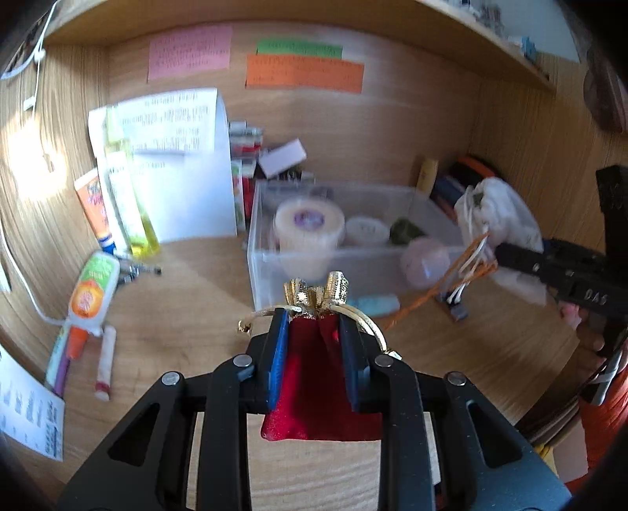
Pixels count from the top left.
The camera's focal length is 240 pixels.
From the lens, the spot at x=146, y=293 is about 243 mm away.
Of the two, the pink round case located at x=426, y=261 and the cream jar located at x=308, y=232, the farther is the pink round case.
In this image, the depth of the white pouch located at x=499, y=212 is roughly 133 mm.
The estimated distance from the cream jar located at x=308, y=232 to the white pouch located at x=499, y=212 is 158 mm.
